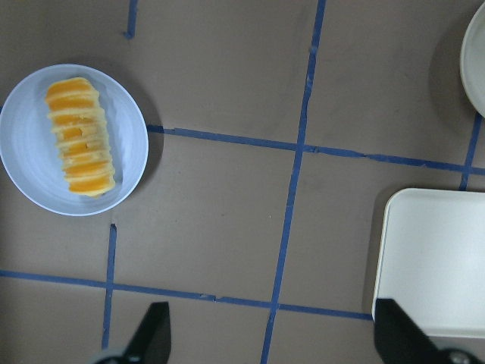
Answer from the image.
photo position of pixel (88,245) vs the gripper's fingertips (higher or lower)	higher
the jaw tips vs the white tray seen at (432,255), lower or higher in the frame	lower
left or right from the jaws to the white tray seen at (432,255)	right
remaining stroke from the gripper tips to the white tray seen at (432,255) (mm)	343
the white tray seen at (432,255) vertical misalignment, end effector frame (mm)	88 down
